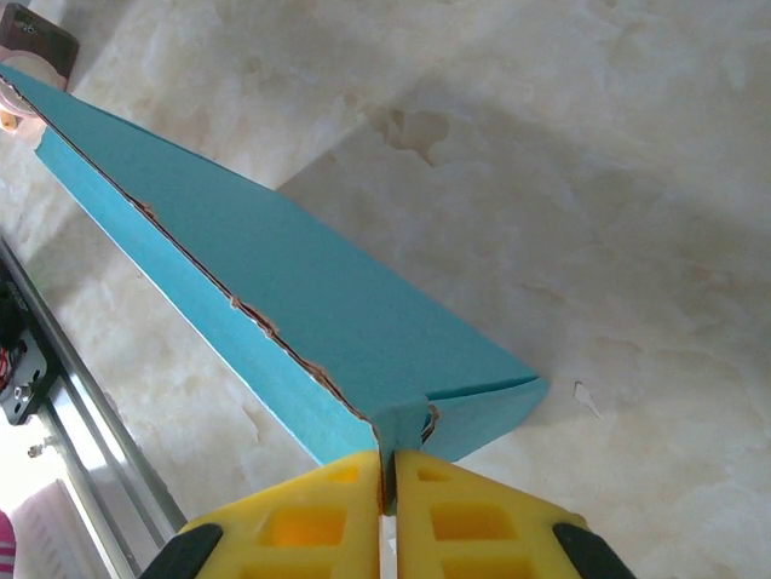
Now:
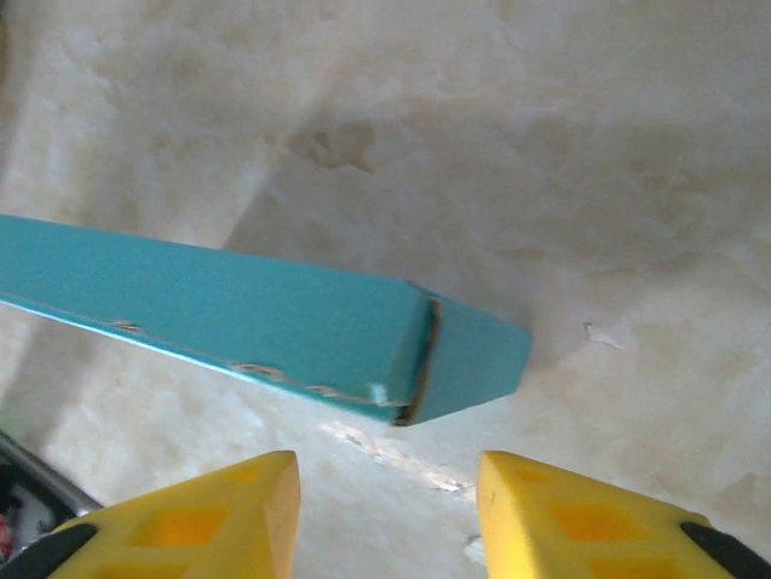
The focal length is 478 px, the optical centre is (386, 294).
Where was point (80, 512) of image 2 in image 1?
[73, 376]
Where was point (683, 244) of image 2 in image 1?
[697, 341]
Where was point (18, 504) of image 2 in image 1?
[24, 348]
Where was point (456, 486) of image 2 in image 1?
hidden
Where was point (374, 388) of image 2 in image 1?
moved
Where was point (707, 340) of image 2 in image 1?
[684, 440]
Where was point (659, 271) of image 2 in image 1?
[664, 359]
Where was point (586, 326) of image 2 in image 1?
[576, 384]
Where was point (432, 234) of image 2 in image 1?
[466, 244]
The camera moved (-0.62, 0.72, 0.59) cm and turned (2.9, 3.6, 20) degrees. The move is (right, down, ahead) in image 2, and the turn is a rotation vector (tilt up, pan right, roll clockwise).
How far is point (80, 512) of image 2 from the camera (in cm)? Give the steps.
In image 1: (73, 376)
Lens distortion: small
Corrected for the turn = (73, 376) rotated by (-2.9, -3.6, -20) degrees = (78, 519)
Shift in y = 519 - 512 = 7 px, too small to triangulate
Depth by eye: about 34.7 cm
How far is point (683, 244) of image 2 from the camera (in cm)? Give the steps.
In image 1: (697, 341)
Lens distortion: small
Corrected for the turn = (697, 341) rotated by (-2.9, -3.6, -20) degrees = (658, 262)
Shift in x = 658 - 683 = -25 px
Pixels from centre = 658 - 386 = 272 px
Depth = (focal length * move right - pixels from centre * move ahead) / shift = (478 * (-0.62) - 272 * 0.59) / (-25) = (-296.36 - 160.48) / (-25) = -456.84 / (-25) = 18.3 cm
